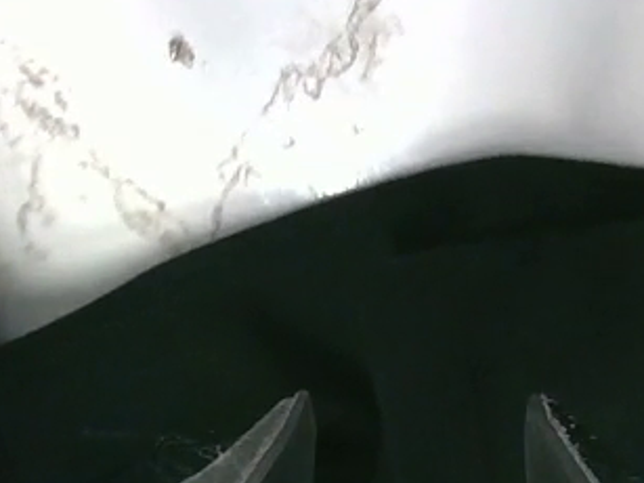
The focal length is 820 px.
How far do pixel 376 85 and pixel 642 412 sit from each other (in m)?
0.090

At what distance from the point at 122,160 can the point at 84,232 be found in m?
0.023

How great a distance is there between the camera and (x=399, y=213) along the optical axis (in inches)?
6.88

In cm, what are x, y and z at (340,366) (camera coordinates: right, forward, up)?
(0.5, 18.7, -2.9)

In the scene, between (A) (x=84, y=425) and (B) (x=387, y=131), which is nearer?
(B) (x=387, y=131)

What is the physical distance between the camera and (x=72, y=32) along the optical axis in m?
0.195

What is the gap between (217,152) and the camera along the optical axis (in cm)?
19.3

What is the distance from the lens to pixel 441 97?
0.565 feet

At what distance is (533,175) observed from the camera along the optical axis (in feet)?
0.542

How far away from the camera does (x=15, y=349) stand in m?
0.203

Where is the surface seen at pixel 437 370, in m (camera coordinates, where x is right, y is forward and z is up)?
(0.024, 0.170, -0.027)

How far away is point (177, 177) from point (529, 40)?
3.40 inches

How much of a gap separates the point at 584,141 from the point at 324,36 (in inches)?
2.30

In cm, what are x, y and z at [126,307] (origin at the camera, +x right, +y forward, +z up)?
(-4.5, 19.9, -1.6)

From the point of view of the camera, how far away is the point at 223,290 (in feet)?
0.635

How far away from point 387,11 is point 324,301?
0.207 ft

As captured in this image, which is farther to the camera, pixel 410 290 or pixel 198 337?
pixel 198 337

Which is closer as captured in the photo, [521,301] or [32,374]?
[521,301]

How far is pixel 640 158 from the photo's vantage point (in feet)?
0.533

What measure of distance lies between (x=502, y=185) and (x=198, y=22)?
0.074 m

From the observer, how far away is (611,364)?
166 mm
